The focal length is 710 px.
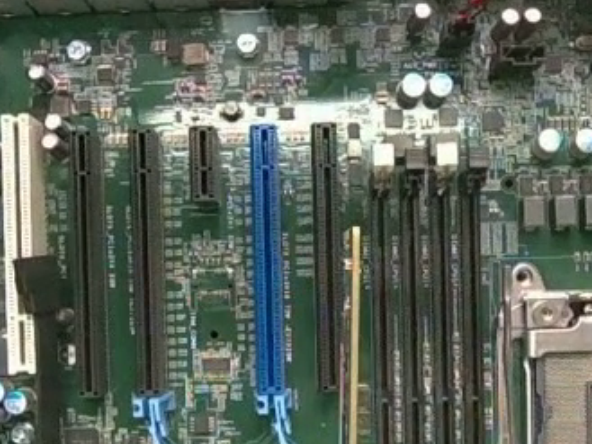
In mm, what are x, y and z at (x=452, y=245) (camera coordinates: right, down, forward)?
(53, 8, 242)

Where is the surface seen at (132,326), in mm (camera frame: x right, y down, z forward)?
(-57, 36, 244)

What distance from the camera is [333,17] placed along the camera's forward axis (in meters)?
0.255

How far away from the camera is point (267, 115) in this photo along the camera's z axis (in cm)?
25.1

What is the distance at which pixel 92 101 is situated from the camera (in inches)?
9.95

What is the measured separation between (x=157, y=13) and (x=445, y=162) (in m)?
0.112

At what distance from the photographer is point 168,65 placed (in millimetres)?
254

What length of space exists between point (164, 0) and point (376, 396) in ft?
0.499

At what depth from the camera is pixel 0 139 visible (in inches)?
9.90

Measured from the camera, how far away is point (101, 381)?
0.235 m

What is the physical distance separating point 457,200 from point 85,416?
0.487 ft

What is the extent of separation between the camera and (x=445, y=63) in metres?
0.252

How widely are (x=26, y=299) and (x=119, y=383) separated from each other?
4.4cm

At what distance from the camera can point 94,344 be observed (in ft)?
0.772

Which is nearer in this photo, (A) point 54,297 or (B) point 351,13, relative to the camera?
(A) point 54,297

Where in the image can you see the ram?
(349, 416)
